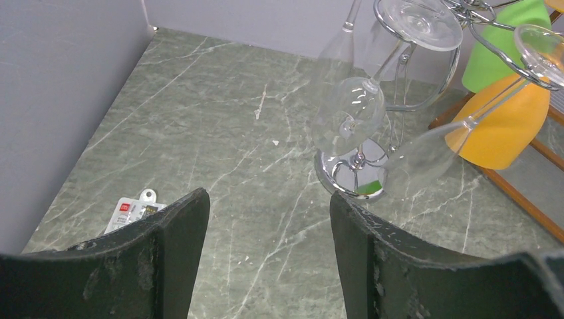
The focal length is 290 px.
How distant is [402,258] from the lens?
0.066m

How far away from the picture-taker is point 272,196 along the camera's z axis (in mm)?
493

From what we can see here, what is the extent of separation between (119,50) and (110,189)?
302 millimetres

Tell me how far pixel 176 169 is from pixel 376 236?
0.458 meters

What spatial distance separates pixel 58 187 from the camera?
462 millimetres

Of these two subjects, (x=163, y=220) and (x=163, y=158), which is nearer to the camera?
(x=163, y=220)

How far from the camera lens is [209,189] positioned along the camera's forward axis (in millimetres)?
484

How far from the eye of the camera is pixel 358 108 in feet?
0.977

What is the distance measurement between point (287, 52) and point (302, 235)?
1.469 ft

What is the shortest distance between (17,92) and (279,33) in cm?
49.6

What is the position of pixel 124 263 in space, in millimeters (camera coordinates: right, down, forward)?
(-38, 25, 69)

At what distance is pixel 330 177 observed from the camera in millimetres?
508

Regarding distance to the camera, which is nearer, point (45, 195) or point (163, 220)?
point (163, 220)

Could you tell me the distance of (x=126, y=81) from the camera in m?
0.580

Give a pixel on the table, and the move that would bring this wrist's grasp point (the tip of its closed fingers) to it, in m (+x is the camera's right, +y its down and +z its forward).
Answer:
[199, 100], offset (-0.158, -0.140, 0.431)

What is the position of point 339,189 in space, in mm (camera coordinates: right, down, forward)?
(102, 50, 503)

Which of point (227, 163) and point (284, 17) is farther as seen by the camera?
point (284, 17)

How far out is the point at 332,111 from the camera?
313mm
